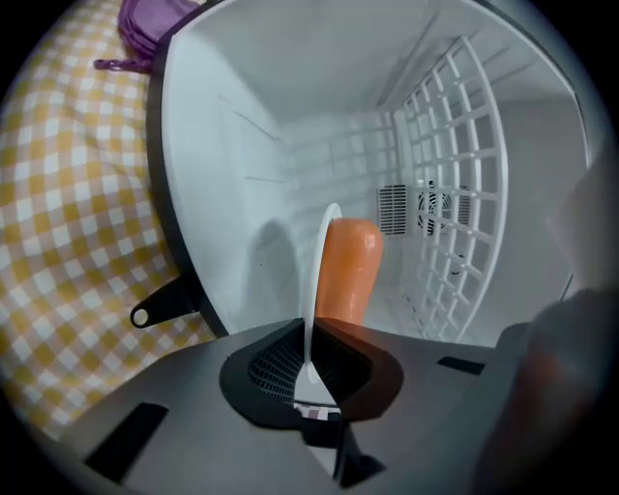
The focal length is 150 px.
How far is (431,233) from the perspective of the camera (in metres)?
0.193

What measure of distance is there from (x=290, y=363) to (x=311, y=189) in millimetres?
205

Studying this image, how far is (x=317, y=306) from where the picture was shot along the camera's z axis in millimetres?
109

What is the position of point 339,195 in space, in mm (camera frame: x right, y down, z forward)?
(45, -74, 204)

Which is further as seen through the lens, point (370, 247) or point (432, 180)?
point (432, 180)

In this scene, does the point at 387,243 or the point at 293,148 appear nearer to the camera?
the point at 293,148

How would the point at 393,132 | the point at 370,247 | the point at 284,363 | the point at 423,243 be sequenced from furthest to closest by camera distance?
1. the point at 423,243
2. the point at 393,132
3. the point at 370,247
4. the point at 284,363

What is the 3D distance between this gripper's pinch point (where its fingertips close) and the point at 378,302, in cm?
18.1

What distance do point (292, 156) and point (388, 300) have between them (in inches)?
11.29

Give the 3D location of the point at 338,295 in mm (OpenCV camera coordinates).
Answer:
(23, 38, 107)

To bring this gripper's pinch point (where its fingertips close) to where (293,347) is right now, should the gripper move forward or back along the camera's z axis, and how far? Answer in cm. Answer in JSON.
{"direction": "back", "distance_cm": 2.4}

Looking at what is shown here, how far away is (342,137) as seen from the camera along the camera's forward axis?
0.556 feet

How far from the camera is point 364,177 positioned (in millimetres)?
188

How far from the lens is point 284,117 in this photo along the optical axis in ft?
0.502

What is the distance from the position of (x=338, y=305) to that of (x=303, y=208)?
155 millimetres

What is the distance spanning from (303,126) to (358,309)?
23.2 centimetres

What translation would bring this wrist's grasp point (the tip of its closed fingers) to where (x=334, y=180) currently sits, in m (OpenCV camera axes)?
(0.028, -0.148, 0.086)

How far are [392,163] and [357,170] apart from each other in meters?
0.052

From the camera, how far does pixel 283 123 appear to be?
16.2 cm

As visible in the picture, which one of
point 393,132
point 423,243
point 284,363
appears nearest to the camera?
point 284,363

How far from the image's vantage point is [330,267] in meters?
0.106

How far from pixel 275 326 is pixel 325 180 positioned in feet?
0.623

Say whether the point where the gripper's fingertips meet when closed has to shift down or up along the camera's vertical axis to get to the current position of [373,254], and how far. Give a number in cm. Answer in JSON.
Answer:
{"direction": "up", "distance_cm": 4.7}

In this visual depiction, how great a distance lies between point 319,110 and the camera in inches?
5.95

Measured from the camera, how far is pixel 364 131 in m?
0.162

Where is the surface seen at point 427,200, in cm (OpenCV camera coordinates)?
(17.1, -6.7, 17.3)

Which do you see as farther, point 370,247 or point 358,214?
point 358,214
